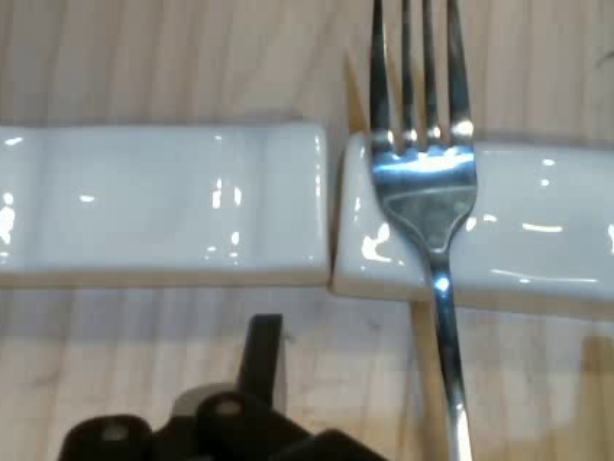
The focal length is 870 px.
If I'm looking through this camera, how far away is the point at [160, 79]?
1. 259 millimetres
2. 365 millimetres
1. 259 millimetres
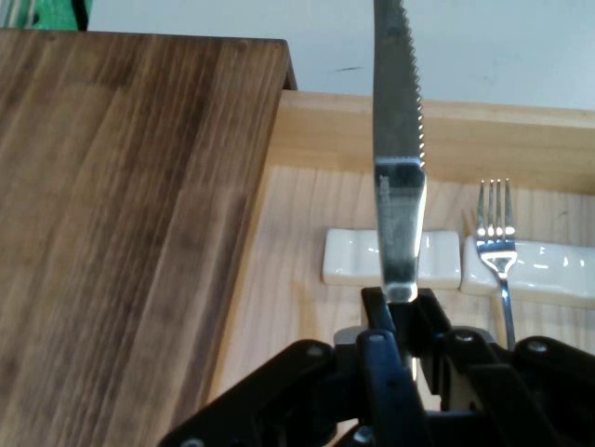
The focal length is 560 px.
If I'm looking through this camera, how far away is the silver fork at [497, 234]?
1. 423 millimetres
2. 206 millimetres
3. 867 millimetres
1. 423 millimetres
